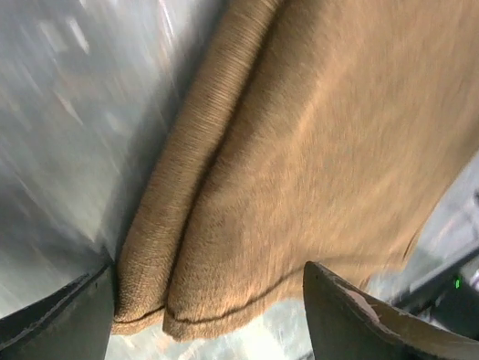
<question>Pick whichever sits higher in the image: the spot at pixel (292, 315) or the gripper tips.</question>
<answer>The gripper tips</answer>
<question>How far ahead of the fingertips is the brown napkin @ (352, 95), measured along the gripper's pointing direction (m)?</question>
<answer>Roughly 0.07 meters</answer>
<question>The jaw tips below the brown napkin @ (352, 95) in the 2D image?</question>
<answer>Yes</answer>
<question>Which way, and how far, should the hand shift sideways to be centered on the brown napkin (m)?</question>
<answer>0.06 meters right</answer>
